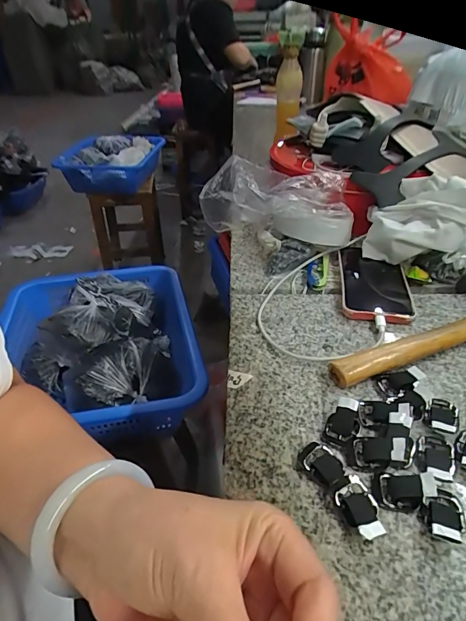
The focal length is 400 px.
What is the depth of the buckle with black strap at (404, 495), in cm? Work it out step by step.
Endpoints: (371, 492), (437, 493)
Real size: about 4.3 cm
Size in pixels = sqrt((437 - 371)^2 + (493 - 492)^2) = 66 px
Distance from the camera = focal length * real size / size in pixels = 400 * 4.3 / 66 = 26.1 cm
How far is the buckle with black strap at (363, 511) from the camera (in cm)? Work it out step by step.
Endpoints: (347, 476), (383, 535)
Real size: about 4.4 cm
Size in pixels = sqrt((383 - 347)^2 + (535 - 476)^2) = 69 px
Distance from the camera = focal length * real size / size in pixels = 400 * 4.4 / 69 = 25.5 cm
